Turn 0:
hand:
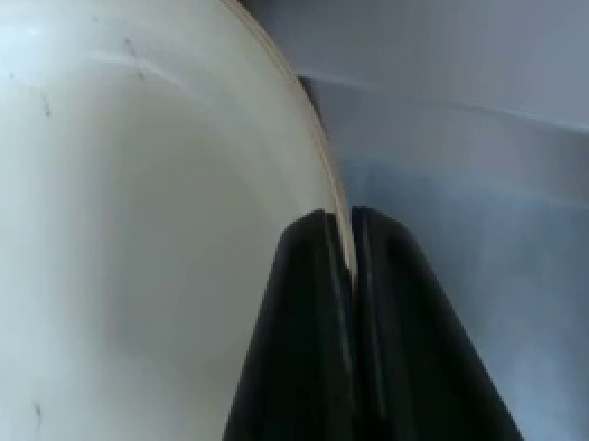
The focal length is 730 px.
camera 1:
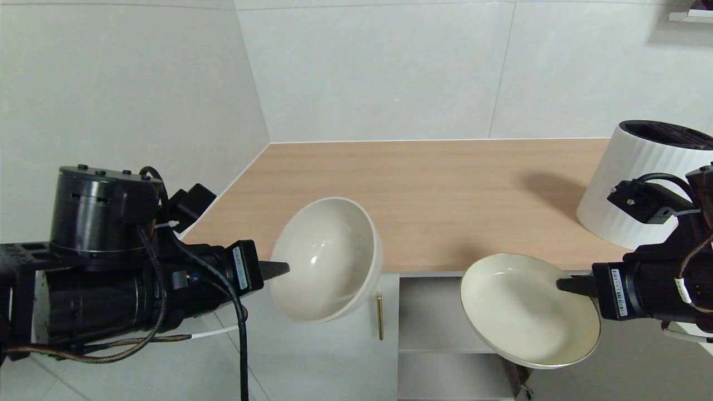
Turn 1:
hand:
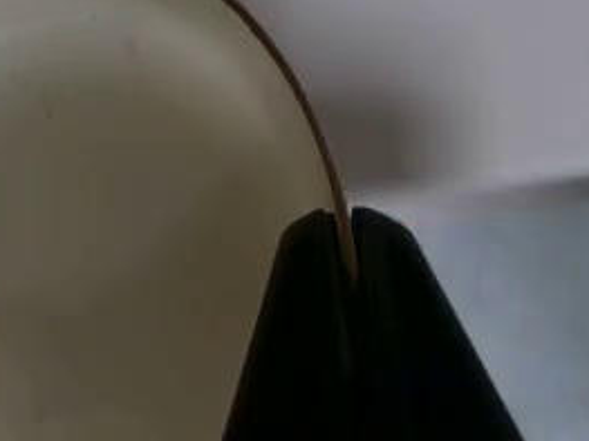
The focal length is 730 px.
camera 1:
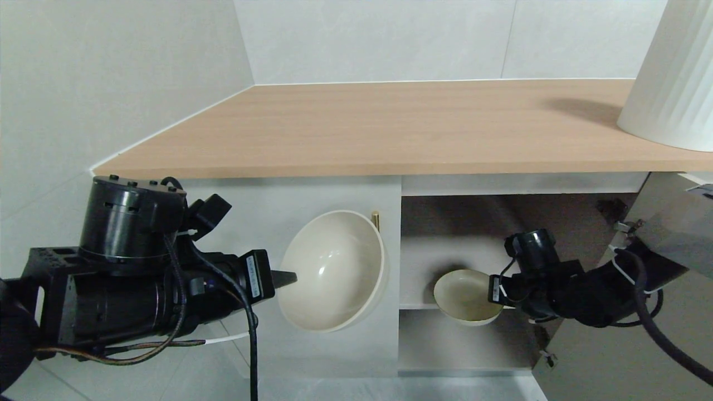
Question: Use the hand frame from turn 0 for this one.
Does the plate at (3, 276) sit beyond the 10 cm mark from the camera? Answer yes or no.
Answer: yes

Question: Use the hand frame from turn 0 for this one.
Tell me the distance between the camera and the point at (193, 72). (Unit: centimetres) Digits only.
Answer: 16.6

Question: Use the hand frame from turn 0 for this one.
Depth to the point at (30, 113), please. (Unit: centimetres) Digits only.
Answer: 18.0

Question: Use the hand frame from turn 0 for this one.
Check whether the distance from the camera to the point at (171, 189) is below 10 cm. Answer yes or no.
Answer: no

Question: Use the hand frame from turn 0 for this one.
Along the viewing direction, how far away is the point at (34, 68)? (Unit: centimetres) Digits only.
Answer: 17.7

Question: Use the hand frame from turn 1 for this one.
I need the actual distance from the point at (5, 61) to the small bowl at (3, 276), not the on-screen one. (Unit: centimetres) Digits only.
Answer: 5.0

